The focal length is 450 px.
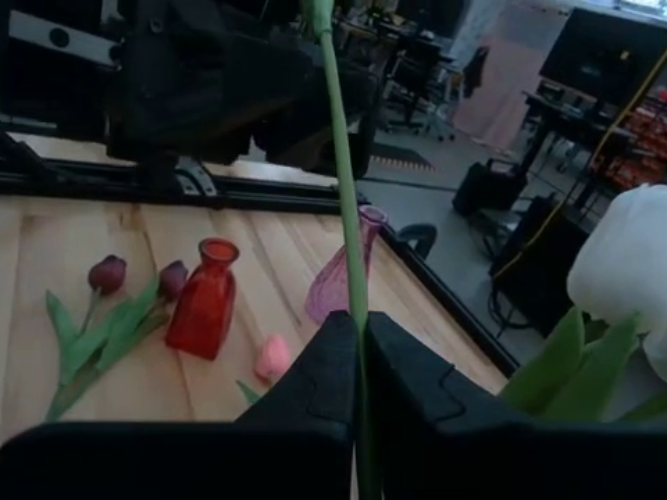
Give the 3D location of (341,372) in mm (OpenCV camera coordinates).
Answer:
(1, 20, 73)

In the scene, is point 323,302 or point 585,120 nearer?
point 323,302

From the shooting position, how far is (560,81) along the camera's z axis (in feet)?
9.137

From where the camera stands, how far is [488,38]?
4894mm

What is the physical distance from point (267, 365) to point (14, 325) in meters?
0.227

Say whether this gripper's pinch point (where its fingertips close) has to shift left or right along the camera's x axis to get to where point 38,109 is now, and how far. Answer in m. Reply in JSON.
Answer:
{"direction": "left", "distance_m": 0.115}

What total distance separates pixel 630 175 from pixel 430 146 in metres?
1.810

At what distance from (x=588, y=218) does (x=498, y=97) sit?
300.7cm

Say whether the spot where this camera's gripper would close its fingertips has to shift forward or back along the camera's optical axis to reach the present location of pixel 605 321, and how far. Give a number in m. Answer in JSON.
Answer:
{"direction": "forward", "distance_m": 0.032}

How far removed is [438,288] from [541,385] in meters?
0.539

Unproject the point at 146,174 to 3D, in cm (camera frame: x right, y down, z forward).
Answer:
(-26.2, -10.6, 62.2)

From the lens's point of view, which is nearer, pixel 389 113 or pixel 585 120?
pixel 585 120

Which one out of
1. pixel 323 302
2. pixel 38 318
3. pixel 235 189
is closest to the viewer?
pixel 38 318

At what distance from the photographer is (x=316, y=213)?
0.767 meters

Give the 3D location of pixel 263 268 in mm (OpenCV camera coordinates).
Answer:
(-92, 24, 584)

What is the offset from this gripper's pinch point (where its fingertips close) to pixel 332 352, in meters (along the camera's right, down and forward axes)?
(-0.007, -0.001, -0.029)

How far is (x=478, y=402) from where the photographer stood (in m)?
0.065

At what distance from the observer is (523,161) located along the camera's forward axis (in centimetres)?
328.2

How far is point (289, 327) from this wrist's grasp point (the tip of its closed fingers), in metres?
0.411

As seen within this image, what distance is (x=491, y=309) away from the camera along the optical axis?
2.336 m

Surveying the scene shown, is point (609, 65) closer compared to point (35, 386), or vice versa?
point (35, 386)

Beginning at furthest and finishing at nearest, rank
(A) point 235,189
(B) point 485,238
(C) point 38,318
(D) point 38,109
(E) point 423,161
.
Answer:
1. (E) point 423,161
2. (B) point 485,238
3. (A) point 235,189
4. (C) point 38,318
5. (D) point 38,109

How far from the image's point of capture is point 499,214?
10.842 ft

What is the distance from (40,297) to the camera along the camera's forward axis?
0.419 m

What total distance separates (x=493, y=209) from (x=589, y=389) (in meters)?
3.443

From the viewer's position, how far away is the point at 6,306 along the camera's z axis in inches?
15.67

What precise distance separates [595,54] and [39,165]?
2.918 metres
